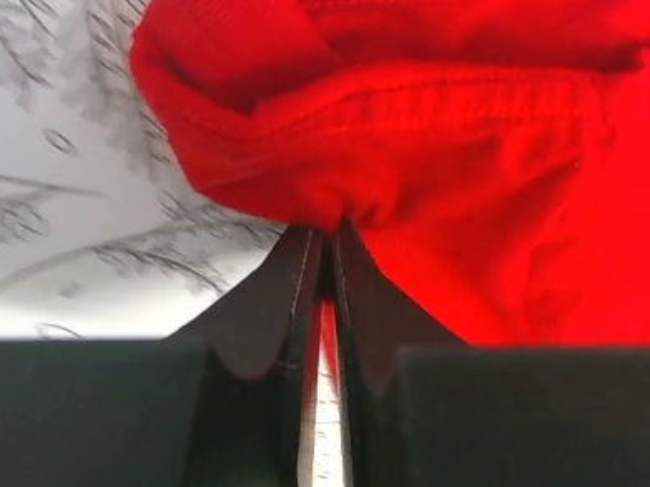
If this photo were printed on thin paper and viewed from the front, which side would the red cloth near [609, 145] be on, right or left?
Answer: right
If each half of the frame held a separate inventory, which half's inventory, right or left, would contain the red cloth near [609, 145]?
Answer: right
